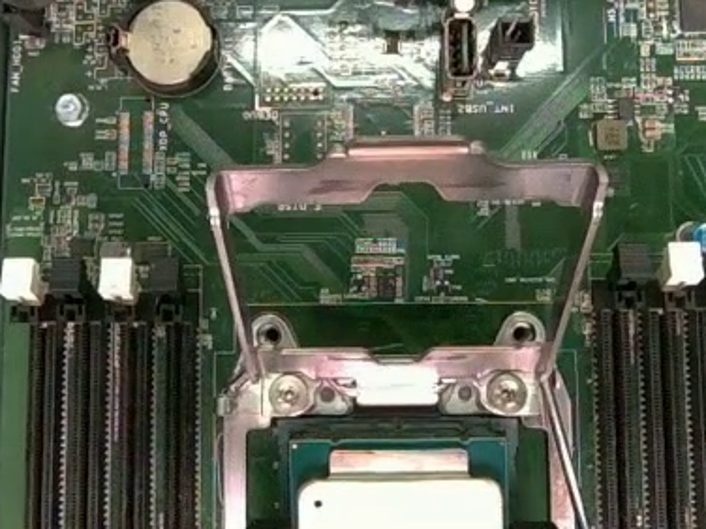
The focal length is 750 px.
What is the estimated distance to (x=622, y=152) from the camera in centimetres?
16.8

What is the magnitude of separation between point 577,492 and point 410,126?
0.282ft

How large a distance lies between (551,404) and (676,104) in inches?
2.91

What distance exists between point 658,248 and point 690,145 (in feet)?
0.082

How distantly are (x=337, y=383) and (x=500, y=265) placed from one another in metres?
0.045

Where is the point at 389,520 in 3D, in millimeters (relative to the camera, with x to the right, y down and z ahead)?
(7, 51, 150)

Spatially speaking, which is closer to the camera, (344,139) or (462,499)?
(462,499)

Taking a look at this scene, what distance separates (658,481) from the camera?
16.1 centimetres

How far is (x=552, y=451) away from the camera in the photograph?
0.532ft

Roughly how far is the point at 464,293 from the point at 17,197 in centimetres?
10.4

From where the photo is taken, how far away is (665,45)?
6.66 inches

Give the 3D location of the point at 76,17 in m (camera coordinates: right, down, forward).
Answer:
(-0.065, -0.058, 0.172)

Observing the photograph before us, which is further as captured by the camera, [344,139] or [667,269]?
[344,139]

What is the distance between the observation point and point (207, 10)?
0.167 metres

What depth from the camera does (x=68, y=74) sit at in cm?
17.1

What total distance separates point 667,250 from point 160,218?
109 mm

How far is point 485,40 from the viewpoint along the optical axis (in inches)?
6.70

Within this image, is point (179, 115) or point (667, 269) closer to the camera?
point (667, 269)

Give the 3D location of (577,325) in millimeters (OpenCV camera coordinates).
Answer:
(49, 13, 165)

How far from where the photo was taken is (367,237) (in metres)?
0.168

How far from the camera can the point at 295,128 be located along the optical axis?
169 millimetres
